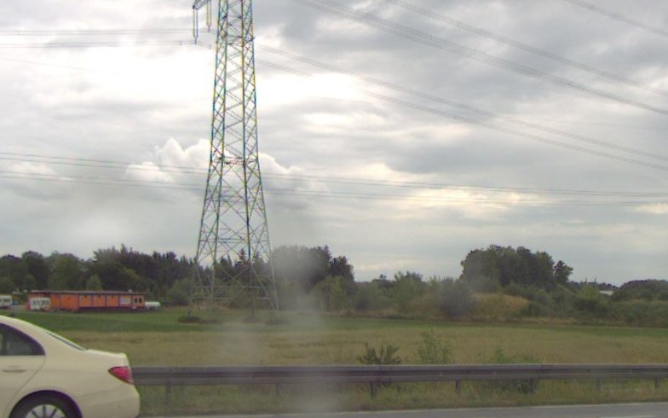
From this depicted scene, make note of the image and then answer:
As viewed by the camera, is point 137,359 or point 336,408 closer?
point 137,359

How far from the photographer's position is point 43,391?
852cm

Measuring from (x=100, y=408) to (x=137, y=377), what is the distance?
502 mm

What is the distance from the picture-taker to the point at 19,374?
8428mm

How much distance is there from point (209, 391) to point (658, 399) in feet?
34.2

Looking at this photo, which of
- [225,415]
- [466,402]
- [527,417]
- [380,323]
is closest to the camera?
[225,415]

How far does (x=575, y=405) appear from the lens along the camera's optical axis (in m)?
14.7

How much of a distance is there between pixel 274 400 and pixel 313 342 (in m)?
37.7

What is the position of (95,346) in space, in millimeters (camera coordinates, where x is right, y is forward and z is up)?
(-2574, 8932, -1430)

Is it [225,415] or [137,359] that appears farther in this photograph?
[225,415]

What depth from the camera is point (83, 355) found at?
8.84m

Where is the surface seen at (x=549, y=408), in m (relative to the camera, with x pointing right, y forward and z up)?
(3.56, 13.65, -3.17)

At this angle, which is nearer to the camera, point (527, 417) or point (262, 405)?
point (527, 417)

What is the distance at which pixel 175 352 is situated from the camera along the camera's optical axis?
370 inches

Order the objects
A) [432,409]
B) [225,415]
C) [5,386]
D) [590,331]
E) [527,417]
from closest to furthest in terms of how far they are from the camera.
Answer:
1. [5,386]
2. [225,415]
3. [527,417]
4. [432,409]
5. [590,331]

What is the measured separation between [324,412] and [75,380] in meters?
4.42

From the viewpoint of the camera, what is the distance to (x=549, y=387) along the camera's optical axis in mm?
17494

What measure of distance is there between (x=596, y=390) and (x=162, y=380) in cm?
1137

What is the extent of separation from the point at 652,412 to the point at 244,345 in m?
36.4

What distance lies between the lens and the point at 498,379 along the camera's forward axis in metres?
17.1

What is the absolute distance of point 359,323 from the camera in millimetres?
70394

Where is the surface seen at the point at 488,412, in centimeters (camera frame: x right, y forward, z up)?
(246, 1309, -311)

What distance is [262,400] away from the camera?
1350 cm
